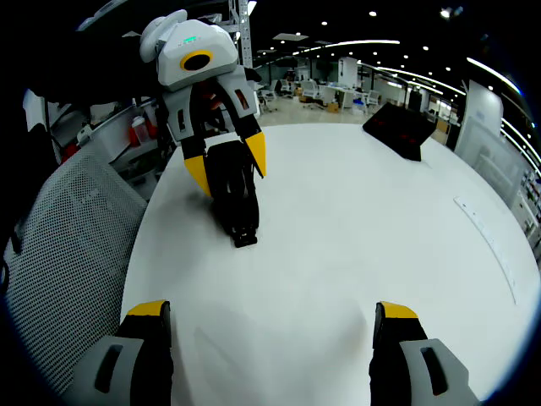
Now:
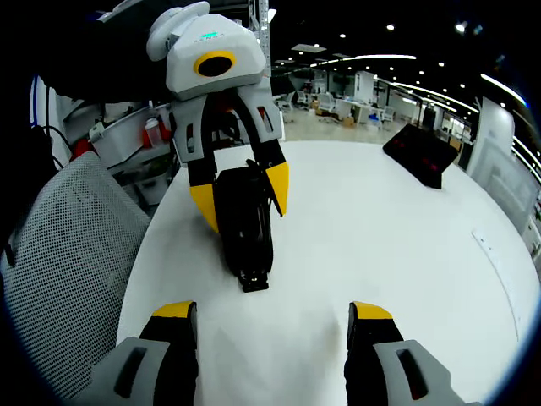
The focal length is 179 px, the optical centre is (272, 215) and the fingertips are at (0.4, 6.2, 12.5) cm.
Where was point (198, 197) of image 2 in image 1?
[191, 167]
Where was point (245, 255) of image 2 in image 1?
[234, 211]
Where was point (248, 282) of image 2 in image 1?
[239, 237]
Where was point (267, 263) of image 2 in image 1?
[254, 219]
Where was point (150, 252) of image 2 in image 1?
[148, 229]
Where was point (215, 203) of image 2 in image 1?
[206, 171]
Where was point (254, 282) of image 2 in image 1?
[244, 237]
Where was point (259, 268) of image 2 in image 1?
[248, 224]
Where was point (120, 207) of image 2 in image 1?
[119, 193]
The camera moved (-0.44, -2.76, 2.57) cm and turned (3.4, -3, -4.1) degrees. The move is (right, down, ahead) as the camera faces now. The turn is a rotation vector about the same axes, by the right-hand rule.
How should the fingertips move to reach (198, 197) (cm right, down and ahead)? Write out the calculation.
In image 1: (191, 167)
Lens distortion: too large to triangulate
Depth by eye ≈ 14.9 cm
Right of the camera ≈ -6.6 cm
Down from the camera ≈ -1.6 cm
Offset = (right, down, depth) - fingertips = (-6.6, -1.6, 14.9) - (0.4, 6.2, 12.5) = (-7.0, -7.8, 2.4) cm
Would closing now pinch that exact spot? no
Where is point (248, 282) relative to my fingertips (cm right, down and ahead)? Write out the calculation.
In image 1: (239, 237)
Lens distortion: too large to triangulate
Depth by eye ≈ 15.9 cm
Right of the camera ≈ -2.2 cm
Down from the camera ≈ 6.4 cm
Offset = (right, down, depth) - fingertips = (-2.2, 6.4, 15.9) - (0.4, 6.2, 12.5) = (-2.6, 0.2, 3.4) cm
Would closing now pinch that exact spot? no
